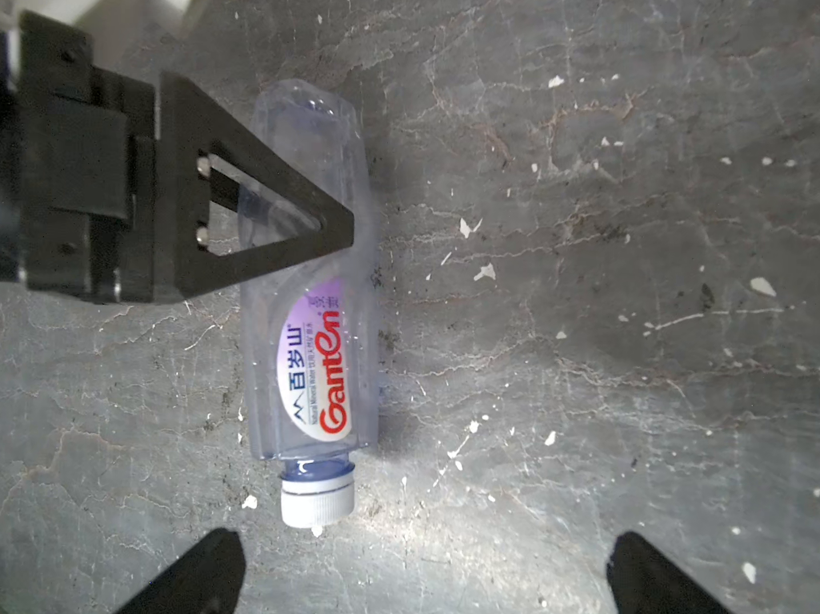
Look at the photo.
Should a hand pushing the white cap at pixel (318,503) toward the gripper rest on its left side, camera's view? Yes
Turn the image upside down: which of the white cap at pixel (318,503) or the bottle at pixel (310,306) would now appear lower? The bottle
